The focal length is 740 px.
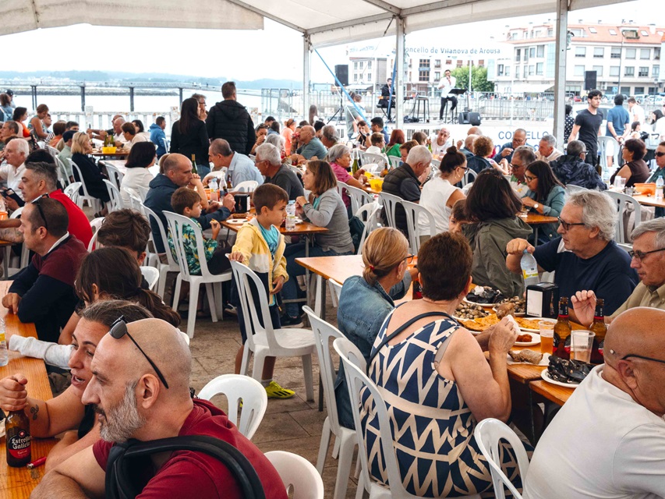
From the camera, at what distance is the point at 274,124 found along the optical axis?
11722mm

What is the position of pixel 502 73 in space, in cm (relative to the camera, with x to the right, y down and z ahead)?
(1244, -1286, 5420)

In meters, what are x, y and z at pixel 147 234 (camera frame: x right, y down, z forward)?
(-0.89, -0.07, 3.57)

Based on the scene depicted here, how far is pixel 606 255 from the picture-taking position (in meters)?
3.35

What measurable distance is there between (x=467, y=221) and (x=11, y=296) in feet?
7.83

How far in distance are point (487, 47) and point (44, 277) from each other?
12.6 m

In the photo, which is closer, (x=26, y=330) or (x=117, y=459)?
(x=117, y=459)

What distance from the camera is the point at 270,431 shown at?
3849 millimetres

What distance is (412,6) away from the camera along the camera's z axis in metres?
10.9

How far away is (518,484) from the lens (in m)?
2.39

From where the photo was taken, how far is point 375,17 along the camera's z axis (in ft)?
39.1

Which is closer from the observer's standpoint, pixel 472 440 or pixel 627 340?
pixel 627 340

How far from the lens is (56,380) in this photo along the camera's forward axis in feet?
9.11

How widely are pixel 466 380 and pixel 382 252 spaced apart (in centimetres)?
76

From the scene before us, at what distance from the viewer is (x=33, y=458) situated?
1.98 m

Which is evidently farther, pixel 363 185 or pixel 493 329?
pixel 363 185

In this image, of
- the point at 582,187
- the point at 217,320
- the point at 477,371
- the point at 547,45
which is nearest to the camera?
the point at 477,371

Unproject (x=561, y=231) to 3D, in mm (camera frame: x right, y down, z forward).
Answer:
(1052, -80, 3400)

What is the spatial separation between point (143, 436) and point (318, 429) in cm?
246

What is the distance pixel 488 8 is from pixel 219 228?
5.44 m

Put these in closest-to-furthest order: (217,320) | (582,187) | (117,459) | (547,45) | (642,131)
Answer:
(117,459)
(217,320)
(582,187)
(642,131)
(547,45)

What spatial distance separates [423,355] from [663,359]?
766mm

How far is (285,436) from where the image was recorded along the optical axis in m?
3.79
